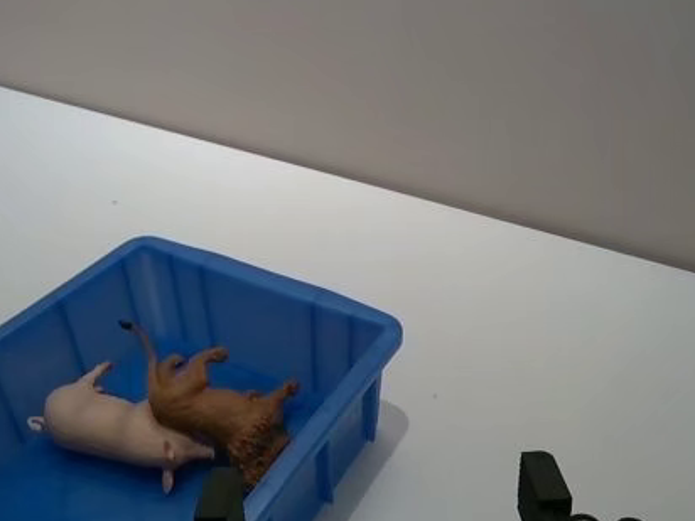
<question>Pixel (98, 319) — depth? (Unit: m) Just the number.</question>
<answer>0.381</answer>
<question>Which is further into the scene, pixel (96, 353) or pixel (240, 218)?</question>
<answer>pixel (240, 218)</answer>
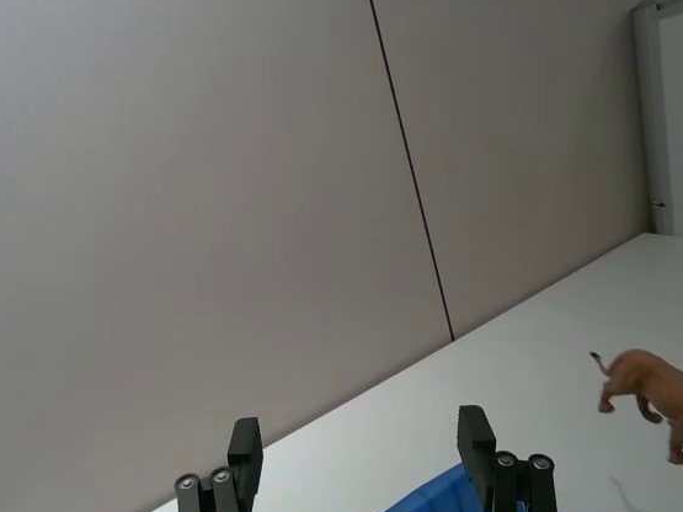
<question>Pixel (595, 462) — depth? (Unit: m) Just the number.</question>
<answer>0.414</answer>
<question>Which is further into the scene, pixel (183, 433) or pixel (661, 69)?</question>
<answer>pixel (661, 69)</answer>
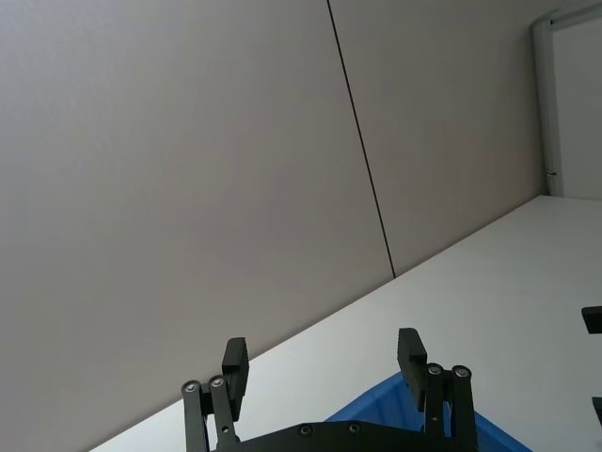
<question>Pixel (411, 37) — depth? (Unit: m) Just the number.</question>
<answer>0.606</answer>
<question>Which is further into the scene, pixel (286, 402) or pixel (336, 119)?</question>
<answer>pixel (336, 119)</answer>
